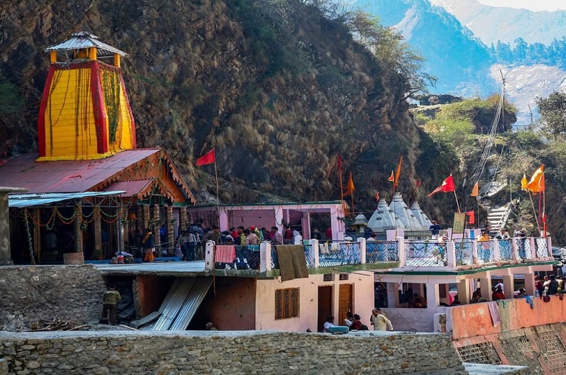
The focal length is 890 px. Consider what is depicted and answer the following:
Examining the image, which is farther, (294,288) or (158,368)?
(294,288)

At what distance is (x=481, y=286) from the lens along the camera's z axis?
101 ft

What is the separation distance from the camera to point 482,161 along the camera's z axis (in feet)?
216

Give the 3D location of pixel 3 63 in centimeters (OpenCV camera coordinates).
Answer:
(-1072, -477, 3406)

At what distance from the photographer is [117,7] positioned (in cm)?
3966

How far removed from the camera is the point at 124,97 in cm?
3212

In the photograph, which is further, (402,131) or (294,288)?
(402,131)

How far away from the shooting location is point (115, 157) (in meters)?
29.6

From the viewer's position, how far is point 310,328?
24109mm

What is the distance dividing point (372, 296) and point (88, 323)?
10014mm

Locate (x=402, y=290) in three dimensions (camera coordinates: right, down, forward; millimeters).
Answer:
(4265, 3657, 31531)

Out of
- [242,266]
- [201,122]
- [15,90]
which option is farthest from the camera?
[201,122]

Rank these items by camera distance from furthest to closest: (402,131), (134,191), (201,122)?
(402,131), (201,122), (134,191)

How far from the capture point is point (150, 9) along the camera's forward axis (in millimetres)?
41406

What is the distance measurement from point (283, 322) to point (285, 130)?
23.8 meters

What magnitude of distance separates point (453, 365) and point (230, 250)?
5.93 meters

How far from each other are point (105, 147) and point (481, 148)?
4339 cm

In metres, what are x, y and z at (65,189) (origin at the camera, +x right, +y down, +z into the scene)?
(-6.39, 0.06, 26.00)

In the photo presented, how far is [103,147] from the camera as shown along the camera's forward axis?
98.4ft

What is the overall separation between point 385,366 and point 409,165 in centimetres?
3339

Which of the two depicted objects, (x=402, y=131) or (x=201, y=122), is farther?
(x=402, y=131)

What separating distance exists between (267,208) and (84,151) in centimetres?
774

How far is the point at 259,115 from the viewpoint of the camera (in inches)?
1766
